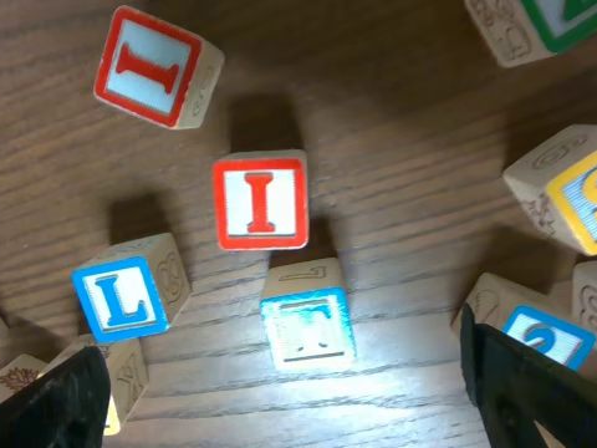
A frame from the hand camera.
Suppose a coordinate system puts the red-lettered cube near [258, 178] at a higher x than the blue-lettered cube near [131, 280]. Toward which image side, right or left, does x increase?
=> Right.
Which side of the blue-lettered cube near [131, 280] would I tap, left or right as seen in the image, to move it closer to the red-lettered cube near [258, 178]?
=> Left.
